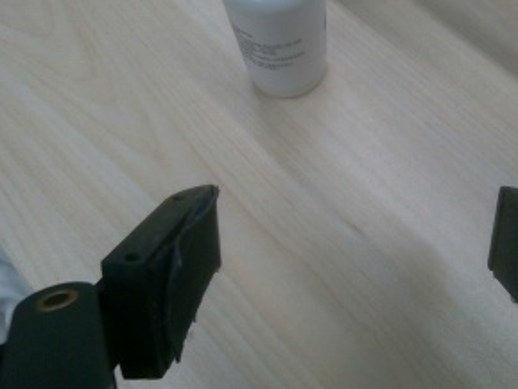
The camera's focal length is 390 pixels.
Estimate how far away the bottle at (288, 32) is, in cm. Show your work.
True size ~ 2.8 cm
Endpoints: (233, 32), (325, 32)
Apparent size = 325 - 233 = 92 px
Depth = focal length * true size / apparent size = 390 * 2.8 / 92 = 11.9 cm
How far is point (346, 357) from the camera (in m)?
0.123
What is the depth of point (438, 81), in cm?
14.9
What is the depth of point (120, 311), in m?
0.063
